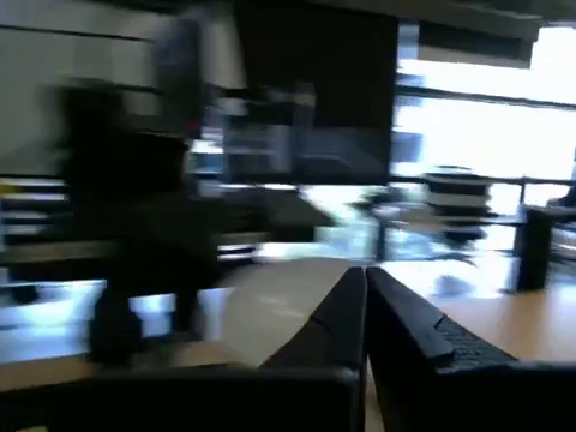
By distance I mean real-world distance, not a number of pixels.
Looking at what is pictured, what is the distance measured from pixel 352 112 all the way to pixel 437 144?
824 mm

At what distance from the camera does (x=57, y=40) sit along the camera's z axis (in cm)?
251.4

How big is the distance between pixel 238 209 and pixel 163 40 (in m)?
0.978

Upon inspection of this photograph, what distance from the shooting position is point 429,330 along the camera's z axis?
0.066 meters

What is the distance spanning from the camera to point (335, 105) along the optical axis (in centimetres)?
314.5

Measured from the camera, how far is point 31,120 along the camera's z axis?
2.549 m

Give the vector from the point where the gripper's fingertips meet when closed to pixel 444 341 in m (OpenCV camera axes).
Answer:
(0.004, 0.002, -0.045)

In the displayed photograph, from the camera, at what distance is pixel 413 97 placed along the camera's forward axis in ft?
10.506

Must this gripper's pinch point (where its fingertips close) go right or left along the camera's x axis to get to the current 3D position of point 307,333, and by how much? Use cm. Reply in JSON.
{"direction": "left", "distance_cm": 1.9}

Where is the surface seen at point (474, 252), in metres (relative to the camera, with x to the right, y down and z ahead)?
(1.611, 0.316, 3.194)

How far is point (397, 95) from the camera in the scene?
318.4 cm

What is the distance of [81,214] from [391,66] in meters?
3.295

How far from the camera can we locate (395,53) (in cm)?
312.0

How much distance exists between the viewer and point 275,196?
1265mm

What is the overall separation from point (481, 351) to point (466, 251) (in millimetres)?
3482

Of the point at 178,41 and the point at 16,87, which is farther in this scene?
the point at 16,87

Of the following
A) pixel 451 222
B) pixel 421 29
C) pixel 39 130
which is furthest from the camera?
pixel 421 29

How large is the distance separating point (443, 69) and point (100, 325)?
11.137ft

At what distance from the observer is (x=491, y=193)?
216.3 cm

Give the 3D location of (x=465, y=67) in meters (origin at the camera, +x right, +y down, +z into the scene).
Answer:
(1.534, -1.285, 3.212)

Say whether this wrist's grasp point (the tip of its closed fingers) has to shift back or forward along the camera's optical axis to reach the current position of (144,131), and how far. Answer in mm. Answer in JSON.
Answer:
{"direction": "forward", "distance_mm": 157}

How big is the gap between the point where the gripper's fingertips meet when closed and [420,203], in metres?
2.257

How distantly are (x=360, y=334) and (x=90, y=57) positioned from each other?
2940 millimetres

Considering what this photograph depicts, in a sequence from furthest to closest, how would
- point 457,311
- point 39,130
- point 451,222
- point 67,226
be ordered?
point 39,130 > point 451,222 > point 457,311 > point 67,226

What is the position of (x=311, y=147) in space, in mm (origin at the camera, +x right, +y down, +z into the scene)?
(201, -566, 3196)

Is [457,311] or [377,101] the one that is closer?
[457,311]
